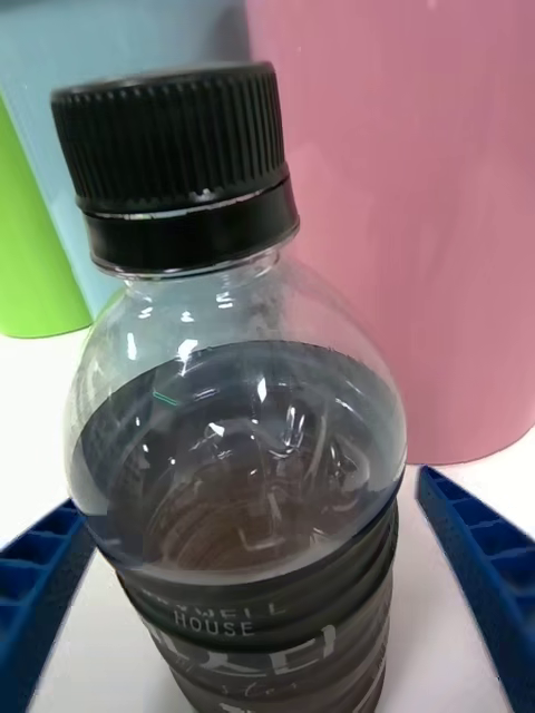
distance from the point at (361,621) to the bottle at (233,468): 6 centimeters.
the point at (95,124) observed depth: 7 centimeters.
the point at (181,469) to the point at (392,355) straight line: 14 centimeters.
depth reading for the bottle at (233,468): 8 centimeters.
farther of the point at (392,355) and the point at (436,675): The point at (392,355).
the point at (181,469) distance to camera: 8 centimeters.
